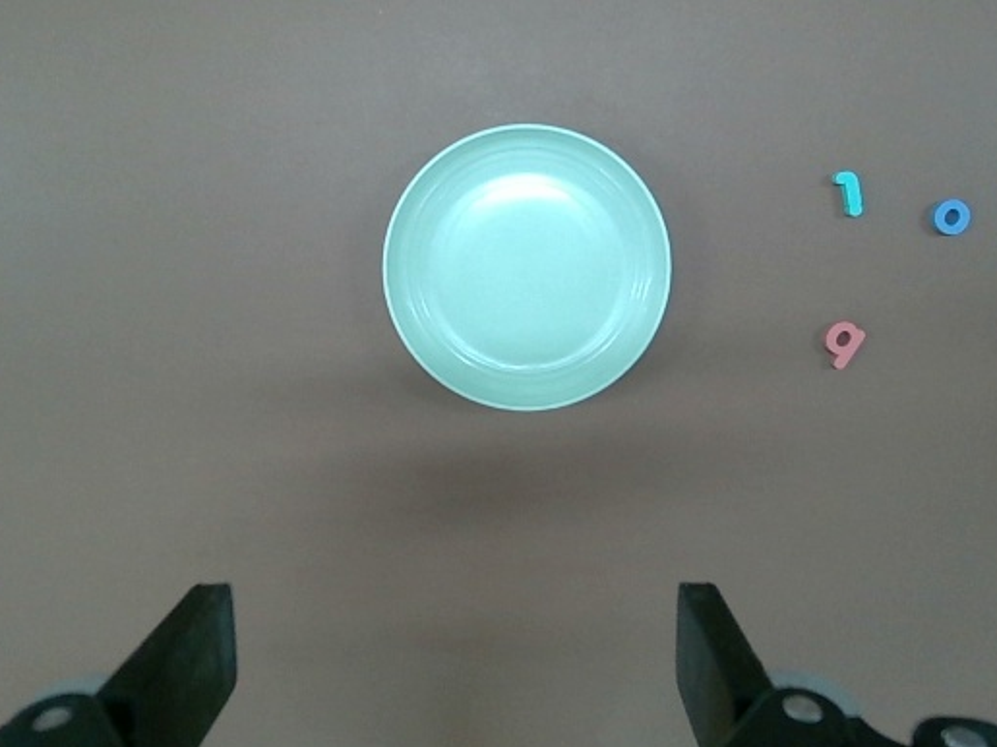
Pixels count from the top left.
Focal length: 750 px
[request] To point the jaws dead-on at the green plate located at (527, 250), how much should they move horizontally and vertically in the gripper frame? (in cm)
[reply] 2.5 cm right; 7.6 cm up
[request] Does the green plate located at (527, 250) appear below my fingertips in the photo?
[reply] No
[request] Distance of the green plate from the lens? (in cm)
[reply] Approximately 53.3 cm
